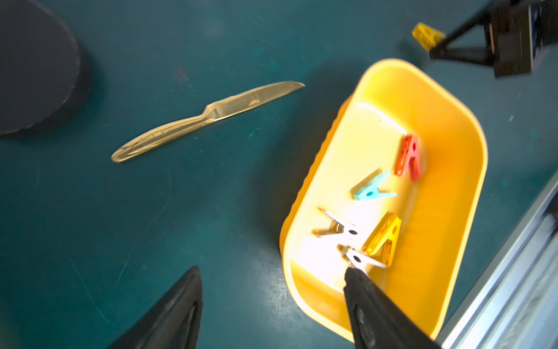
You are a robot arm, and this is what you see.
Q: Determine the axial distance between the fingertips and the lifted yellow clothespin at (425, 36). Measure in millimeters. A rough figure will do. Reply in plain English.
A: It's 254mm.
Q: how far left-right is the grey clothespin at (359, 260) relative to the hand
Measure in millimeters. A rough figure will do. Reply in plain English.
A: My estimate is 98mm to the right.
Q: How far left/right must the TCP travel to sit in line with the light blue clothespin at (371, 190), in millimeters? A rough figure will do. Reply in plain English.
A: Approximately 114mm to the right.
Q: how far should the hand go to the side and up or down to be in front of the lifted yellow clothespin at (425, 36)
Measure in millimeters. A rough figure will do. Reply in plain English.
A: Correction is 206mm to the right and 121mm up.
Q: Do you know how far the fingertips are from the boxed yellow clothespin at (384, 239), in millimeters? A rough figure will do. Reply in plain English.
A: My estimate: 192mm.
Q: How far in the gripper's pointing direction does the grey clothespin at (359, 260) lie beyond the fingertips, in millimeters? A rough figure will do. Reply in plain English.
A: Roughly 98mm.
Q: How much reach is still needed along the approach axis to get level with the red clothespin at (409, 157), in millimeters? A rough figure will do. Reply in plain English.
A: 168mm from the fingertips.
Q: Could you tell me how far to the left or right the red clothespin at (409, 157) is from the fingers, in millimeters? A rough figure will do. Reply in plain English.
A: It's 171mm to the right.
